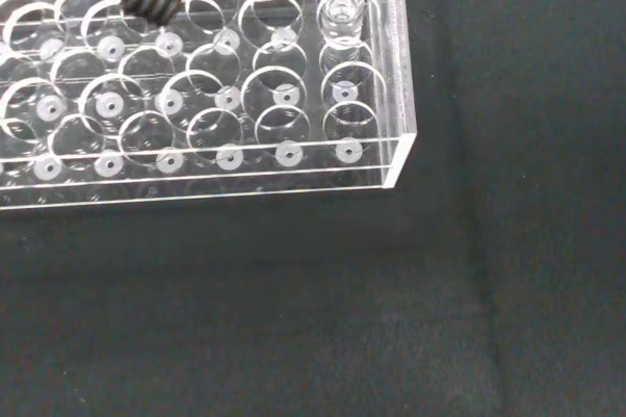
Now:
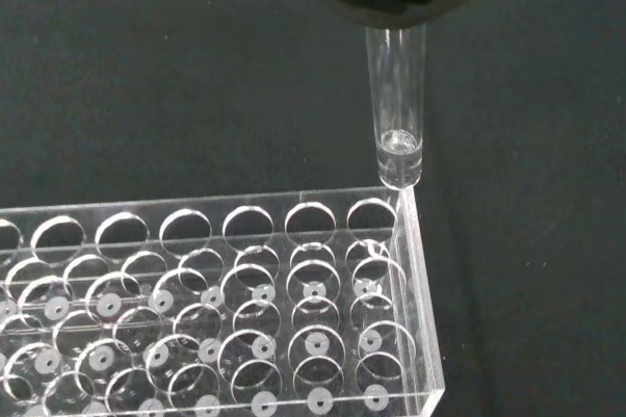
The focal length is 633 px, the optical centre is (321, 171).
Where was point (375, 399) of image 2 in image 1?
[348, 151]
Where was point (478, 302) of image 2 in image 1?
[463, 44]
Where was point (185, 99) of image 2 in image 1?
out of view
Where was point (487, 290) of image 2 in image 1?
[474, 32]
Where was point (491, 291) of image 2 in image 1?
[478, 33]
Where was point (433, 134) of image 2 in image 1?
out of view
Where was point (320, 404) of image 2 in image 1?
[289, 155]
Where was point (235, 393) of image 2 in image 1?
[194, 142]
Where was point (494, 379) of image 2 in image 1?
[473, 125]
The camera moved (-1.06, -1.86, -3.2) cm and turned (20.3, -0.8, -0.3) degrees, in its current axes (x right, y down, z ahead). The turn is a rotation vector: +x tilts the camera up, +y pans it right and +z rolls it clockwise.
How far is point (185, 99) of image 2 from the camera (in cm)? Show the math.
Match in image 1: out of view, so can't triangulate
Depth by eye ≈ 37.0 cm
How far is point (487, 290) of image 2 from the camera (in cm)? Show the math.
Match in image 1: (474, 32)
Lens distortion: small
With the camera's turn undone = (474, 32) rotated by (-20.3, 0.8, 0.3) degrees = (481, 260)
Disparity in y = 260 - 290 = -30 px
Pixels from centre = 260 - 171 = 89 px
Depth = (focal length × move down - pixels from centre × move ahead) / disparity = (633 × (-1.86) - 89 × (-3.2)) / (-30) = (-1177.38 - (-284.8)) / (-30) = -892.58 / (-30) = 29.8 cm
